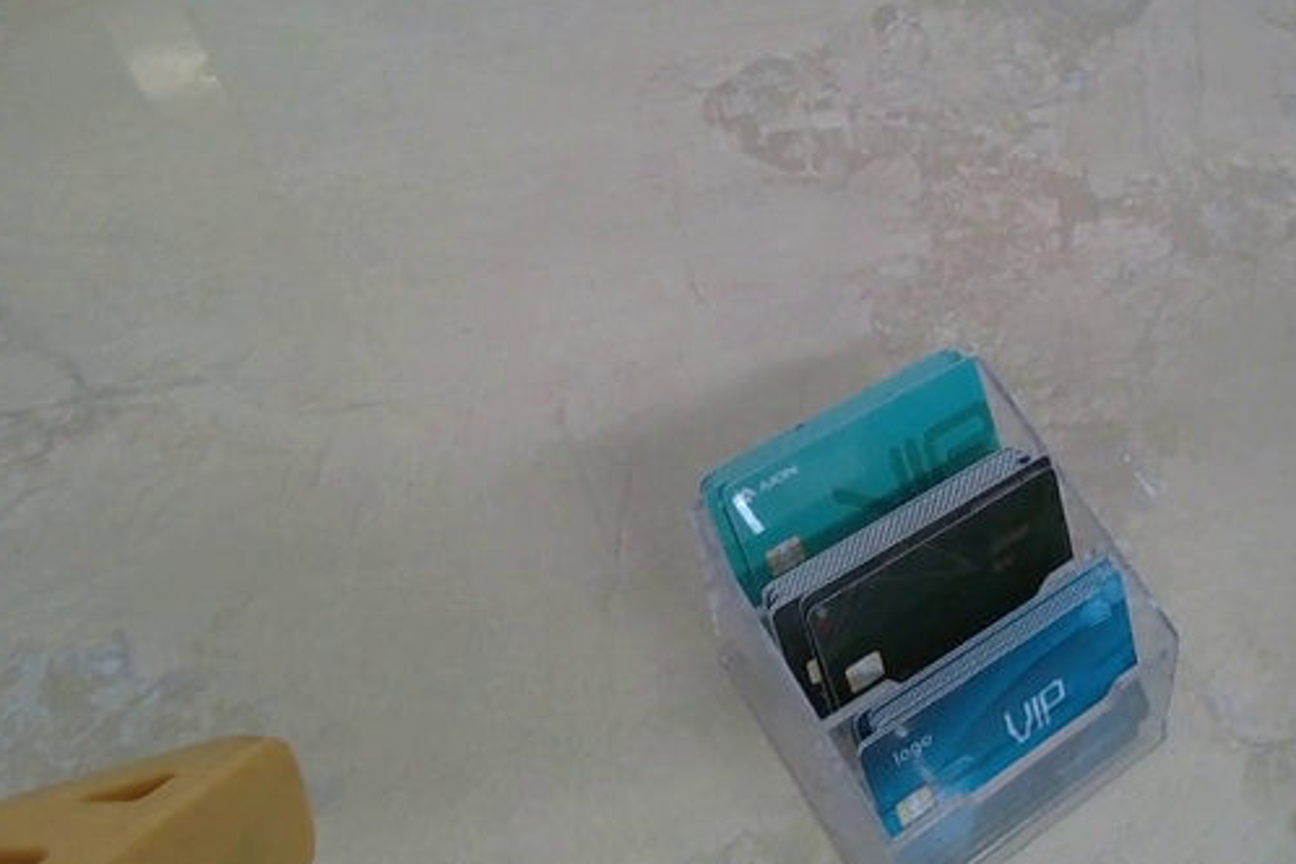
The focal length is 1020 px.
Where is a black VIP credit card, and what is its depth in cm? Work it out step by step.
Pixel: (964, 553)
Endpoints: (790, 660), (1061, 500)
Size in the image = √((1061 - 790)² + (660 - 500)²) = 315 px
Physical size ≈ 9.2 cm
Distance = focal length × physical size / size in the image = 1020 × 9.2 / 315 = 29.8 cm
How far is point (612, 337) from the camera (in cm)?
38.4
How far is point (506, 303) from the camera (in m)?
0.389
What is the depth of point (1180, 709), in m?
0.319
